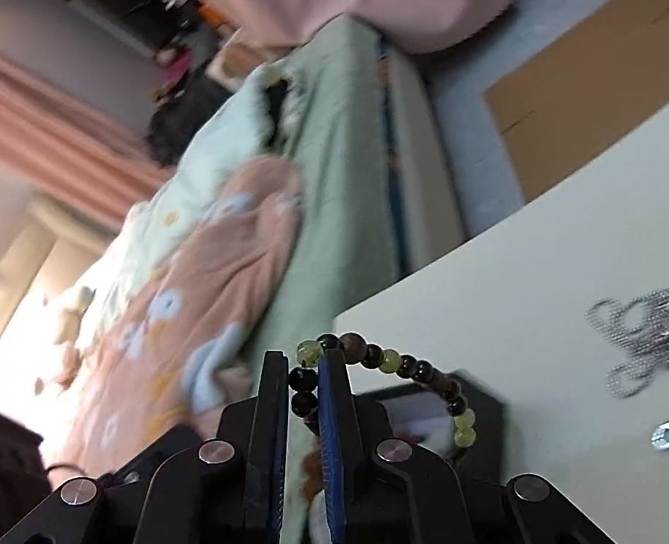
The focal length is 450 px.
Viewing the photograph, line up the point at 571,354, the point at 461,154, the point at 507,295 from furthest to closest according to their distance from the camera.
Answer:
the point at 461,154, the point at 507,295, the point at 571,354

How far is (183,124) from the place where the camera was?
74.22 inches

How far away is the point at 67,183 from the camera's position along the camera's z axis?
2054mm

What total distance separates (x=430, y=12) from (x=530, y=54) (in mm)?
360

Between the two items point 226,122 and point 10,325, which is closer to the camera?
point 226,122

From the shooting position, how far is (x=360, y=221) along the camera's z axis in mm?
604

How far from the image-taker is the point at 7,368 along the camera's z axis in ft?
5.381

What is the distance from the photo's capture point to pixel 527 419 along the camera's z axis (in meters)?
0.239

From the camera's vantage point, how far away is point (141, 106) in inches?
84.24

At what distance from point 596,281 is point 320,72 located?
0.965 m

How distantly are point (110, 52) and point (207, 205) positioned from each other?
1.970 m

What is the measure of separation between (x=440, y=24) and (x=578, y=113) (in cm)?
63.3

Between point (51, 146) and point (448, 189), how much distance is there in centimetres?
194.7

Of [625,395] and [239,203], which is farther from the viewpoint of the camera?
[239,203]

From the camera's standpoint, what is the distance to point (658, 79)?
2.394ft

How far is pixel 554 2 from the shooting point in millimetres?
1162

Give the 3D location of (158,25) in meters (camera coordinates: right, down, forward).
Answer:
(-0.865, -1.236, 1.870)

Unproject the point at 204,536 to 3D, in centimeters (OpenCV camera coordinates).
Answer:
(-2.1, 4.6, 6.6)

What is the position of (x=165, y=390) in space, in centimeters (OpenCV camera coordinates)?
(-19.8, 14.3, 49.3)

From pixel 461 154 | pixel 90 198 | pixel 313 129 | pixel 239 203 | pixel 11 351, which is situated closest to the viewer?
pixel 239 203

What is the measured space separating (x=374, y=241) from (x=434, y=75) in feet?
4.021

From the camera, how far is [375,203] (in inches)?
26.17

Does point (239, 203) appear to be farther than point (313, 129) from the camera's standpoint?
No
